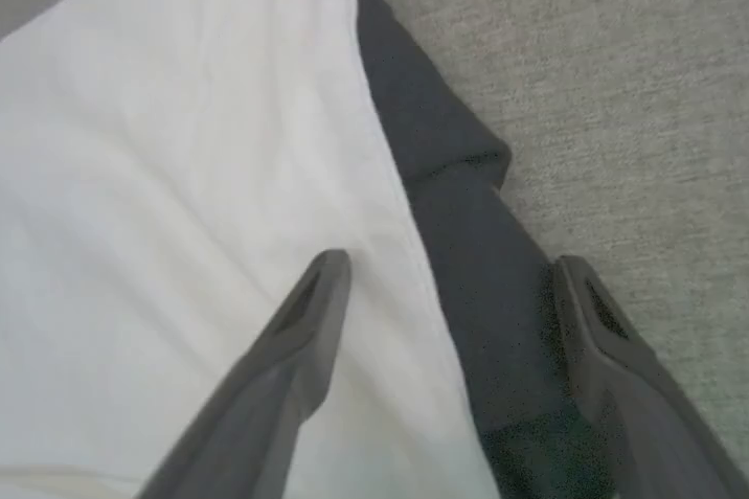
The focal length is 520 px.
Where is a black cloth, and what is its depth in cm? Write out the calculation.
Position in the image: (490, 265)
Edge pixels: (436, 281), (539, 248)
Size in pixels = √((539 − 436)² + (281 − 248)²) = 108 px
Actual size ≈ 2.3 cm
Depth = focal length × actual size / size in pixels = 520 × 2.3 / 108 = 11.1 cm
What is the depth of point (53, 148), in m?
0.172
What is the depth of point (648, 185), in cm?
11.4
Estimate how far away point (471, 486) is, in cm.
10.4
